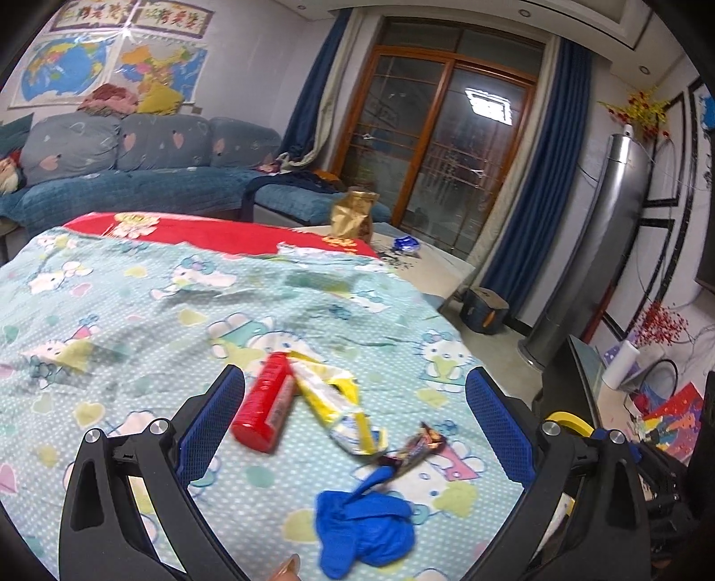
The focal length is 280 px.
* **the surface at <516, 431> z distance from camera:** 6.6 centimetres
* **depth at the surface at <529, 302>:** 189.5 centimetres
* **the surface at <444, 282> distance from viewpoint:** 114.7 centimetres
